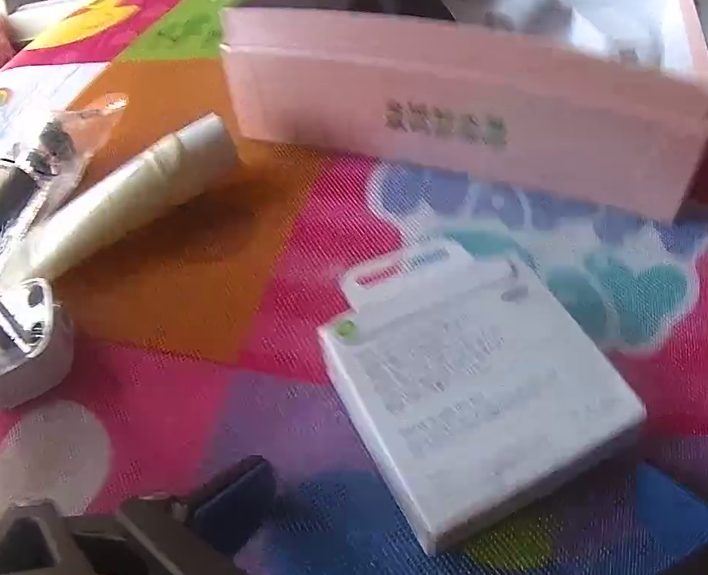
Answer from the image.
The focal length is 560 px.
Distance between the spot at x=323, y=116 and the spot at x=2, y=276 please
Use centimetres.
roughly 15 cm
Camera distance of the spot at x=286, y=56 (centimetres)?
roughly 21 cm
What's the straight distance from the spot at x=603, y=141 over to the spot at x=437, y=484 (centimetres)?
roughly 14 cm
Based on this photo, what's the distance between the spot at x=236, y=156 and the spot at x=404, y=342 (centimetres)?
roughly 12 cm
